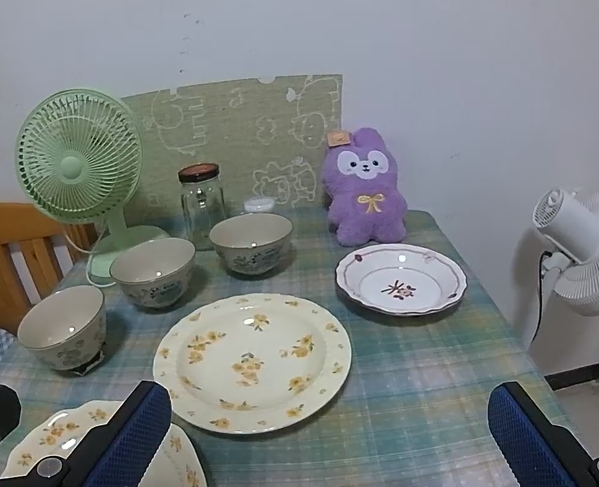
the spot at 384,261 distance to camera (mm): 558
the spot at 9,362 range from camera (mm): 409
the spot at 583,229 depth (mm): 587
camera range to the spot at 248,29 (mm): 624
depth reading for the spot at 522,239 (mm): 818
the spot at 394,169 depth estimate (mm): 666
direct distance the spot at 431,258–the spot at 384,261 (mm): 72
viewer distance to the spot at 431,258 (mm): 541
